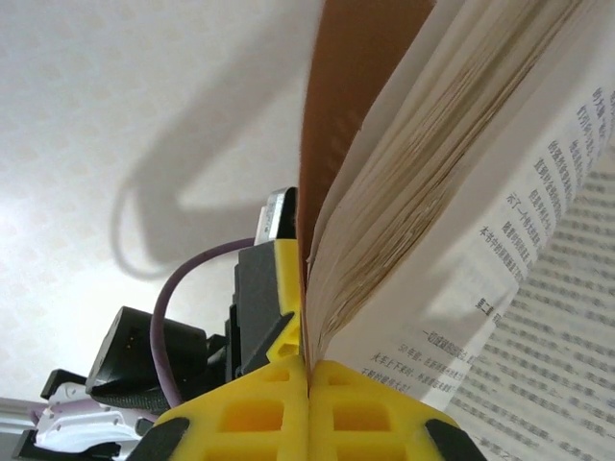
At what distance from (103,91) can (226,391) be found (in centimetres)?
68.0

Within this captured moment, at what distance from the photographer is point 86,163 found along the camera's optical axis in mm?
629

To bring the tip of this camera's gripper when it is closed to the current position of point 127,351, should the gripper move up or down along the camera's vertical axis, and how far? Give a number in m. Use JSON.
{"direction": "down", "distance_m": 0.034}

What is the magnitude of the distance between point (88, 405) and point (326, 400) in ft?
1.31

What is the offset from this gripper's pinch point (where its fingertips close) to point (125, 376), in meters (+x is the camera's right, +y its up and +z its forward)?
(-0.107, -0.048, 0.127)

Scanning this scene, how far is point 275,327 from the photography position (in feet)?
0.49

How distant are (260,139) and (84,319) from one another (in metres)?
0.46

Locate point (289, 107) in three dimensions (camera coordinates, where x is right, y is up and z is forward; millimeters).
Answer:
(-33, 237, 707)

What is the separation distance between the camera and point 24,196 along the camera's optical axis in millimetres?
614

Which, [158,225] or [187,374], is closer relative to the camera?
[187,374]

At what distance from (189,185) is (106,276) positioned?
222 mm

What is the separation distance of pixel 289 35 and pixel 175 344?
61.6 centimetres

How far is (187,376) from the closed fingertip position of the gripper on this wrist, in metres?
0.17

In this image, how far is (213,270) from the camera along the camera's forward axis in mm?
729

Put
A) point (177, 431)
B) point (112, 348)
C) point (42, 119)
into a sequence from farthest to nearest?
1. point (42, 119)
2. point (112, 348)
3. point (177, 431)

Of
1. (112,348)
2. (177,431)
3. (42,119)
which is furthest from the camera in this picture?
(42,119)

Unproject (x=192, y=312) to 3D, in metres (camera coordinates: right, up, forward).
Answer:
(-0.223, -0.154, 0.736)

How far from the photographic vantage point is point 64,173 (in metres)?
0.62

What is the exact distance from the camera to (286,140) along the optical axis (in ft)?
2.36

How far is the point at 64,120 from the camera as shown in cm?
60.7

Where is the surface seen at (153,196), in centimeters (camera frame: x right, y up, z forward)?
(-27.4, 6.6, 67.0)

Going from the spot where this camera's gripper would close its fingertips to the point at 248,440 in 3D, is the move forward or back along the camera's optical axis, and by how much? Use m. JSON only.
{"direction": "back", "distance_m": 0.034}

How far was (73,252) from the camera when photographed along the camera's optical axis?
0.65 metres

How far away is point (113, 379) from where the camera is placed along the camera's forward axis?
0.22 meters

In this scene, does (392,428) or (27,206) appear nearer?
(392,428)

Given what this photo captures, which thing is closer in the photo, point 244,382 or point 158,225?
point 244,382

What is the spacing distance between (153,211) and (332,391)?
0.67 meters
